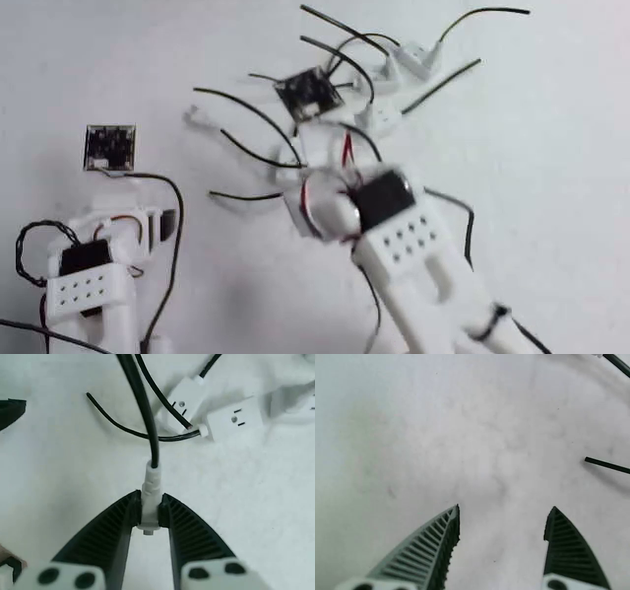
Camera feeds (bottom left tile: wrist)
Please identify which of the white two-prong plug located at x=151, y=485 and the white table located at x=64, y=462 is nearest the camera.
white two-prong plug
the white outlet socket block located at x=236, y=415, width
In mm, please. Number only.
25
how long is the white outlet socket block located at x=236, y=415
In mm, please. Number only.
49
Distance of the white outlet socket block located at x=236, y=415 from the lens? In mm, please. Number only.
208
